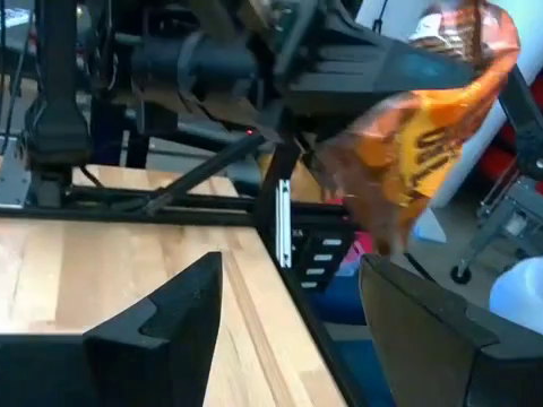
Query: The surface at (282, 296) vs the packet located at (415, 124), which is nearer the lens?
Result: The packet located at (415, 124)
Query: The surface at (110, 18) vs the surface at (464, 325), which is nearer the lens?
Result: The surface at (464, 325)
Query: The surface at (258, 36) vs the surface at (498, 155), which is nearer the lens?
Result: The surface at (258, 36)
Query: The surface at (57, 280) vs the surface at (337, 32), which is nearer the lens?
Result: The surface at (337, 32)
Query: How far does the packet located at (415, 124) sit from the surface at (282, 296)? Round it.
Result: About 47 centimeters
